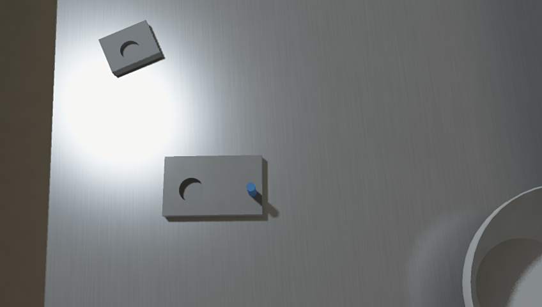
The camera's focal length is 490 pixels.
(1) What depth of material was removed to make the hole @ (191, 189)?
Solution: 0.4 inches
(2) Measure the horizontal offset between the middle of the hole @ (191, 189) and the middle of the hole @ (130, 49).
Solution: 7.3 inches
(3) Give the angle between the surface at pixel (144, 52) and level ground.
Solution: 0°
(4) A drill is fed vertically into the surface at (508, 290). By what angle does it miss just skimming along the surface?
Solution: 90°
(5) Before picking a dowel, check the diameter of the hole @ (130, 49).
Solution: 0.9 inches
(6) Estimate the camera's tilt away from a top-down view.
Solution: 14°
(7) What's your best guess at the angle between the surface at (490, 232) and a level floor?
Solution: 60°
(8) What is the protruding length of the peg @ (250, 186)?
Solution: 1.4 inches
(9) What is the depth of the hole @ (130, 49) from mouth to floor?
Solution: 0.2 inches
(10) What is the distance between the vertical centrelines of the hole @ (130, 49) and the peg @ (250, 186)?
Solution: 8.9 inches
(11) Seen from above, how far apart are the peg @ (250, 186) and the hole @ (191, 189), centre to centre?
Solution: 2.7 inches
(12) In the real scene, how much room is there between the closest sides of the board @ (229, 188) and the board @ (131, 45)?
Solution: 4.7 inches
